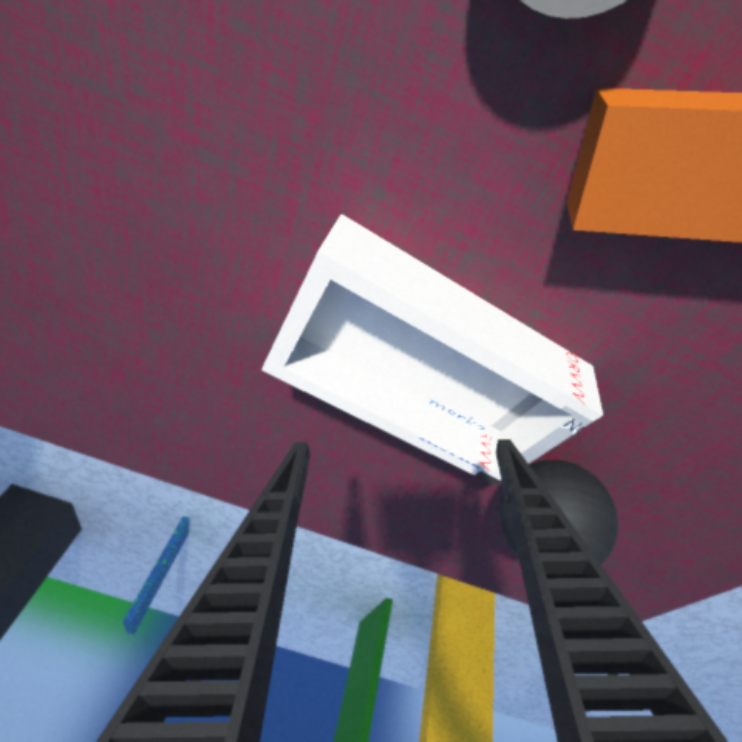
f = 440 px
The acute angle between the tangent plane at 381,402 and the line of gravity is 0°.
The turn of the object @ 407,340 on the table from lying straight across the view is 27°.
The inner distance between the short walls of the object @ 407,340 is 11.1 cm.
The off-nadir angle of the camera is 45°.
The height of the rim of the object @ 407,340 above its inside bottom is 2.2 cm.
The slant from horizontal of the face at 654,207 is 0°.
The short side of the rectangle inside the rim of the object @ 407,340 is 5.3 cm.
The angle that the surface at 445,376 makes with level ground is 0°.
